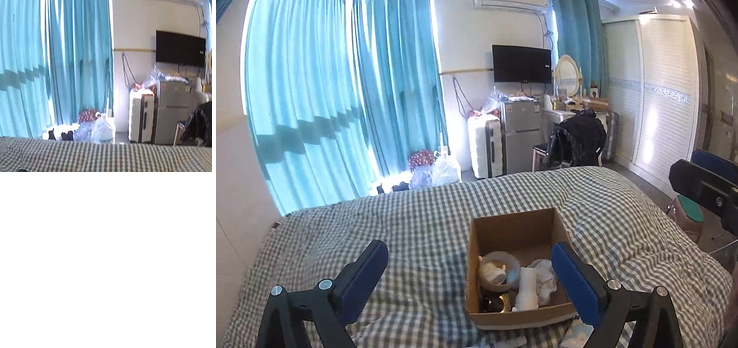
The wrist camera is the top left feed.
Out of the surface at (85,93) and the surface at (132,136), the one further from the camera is the surface at (85,93).
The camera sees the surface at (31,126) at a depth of 1.72 m.
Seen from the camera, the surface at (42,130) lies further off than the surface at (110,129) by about 0.28 m.
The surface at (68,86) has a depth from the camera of 2.40 m.
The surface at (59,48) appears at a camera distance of 2.30 m.
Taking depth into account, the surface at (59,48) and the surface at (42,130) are 1.17 m apart.
